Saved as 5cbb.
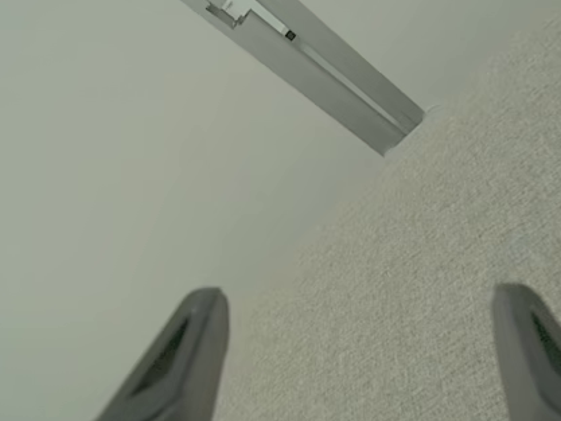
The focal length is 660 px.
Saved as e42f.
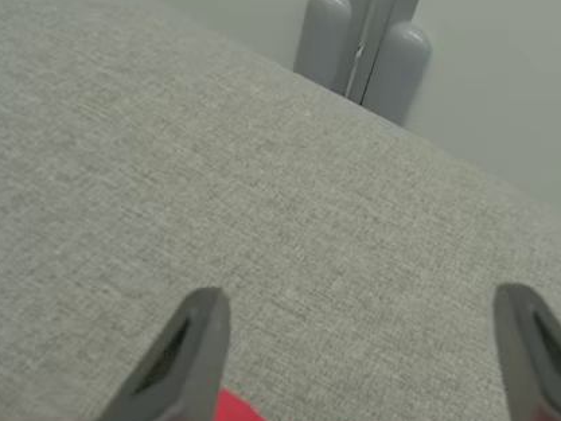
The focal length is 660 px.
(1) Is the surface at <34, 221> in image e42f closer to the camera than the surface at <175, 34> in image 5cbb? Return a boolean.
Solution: True
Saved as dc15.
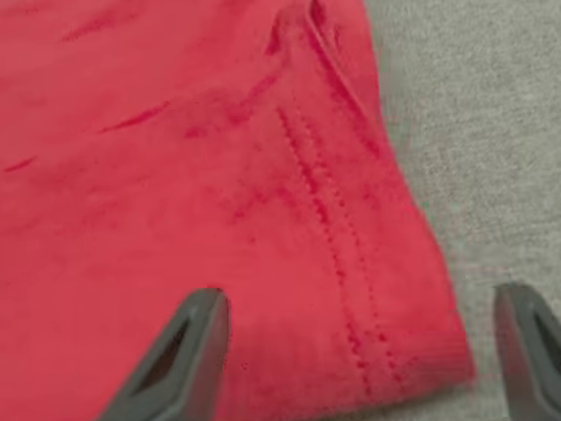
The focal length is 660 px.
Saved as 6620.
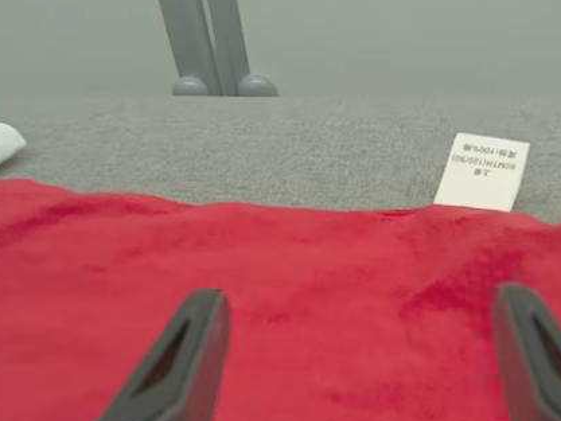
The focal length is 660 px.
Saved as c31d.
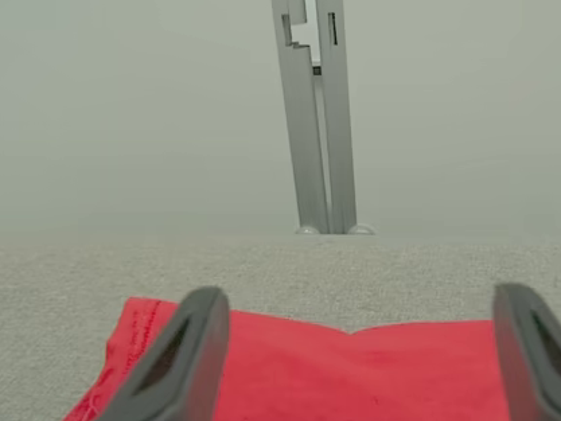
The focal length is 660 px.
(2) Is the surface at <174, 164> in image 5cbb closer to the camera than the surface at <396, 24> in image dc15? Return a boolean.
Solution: False
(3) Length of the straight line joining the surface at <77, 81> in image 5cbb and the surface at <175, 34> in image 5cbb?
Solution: About 13.4 cm
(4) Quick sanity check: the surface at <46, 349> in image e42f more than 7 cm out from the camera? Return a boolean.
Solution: True
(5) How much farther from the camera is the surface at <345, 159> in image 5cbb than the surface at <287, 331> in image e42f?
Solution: 63.4 cm
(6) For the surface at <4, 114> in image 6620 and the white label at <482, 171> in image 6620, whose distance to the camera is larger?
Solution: The surface at <4, 114> in image 6620
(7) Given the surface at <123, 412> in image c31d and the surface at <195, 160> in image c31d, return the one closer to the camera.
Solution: The surface at <123, 412> in image c31d
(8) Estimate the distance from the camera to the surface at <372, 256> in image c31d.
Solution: About 47.7 cm
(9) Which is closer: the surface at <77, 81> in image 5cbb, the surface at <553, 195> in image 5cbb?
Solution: The surface at <553, 195> in image 5cbb
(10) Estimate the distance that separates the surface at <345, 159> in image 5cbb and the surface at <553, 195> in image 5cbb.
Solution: About 55.4 cm
